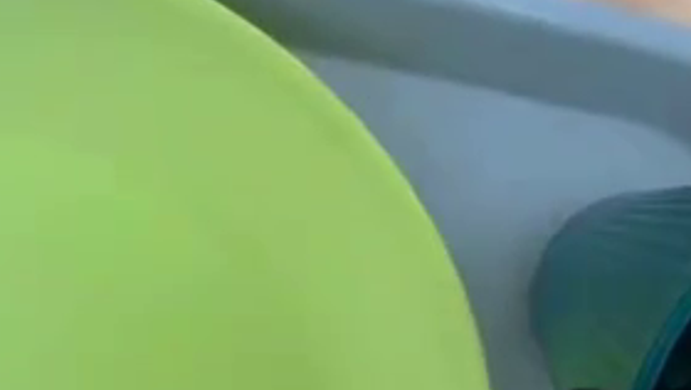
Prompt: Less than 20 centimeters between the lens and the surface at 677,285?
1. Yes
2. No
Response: 1

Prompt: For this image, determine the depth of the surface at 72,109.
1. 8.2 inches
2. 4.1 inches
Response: 1

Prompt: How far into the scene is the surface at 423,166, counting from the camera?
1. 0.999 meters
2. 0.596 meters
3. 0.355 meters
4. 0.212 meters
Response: 4

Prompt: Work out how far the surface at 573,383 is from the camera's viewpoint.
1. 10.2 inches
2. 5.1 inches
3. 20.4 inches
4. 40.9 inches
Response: 2

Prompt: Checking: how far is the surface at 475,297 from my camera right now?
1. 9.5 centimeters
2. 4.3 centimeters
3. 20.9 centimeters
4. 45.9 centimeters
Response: 3

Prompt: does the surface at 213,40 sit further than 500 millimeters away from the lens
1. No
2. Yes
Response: 1

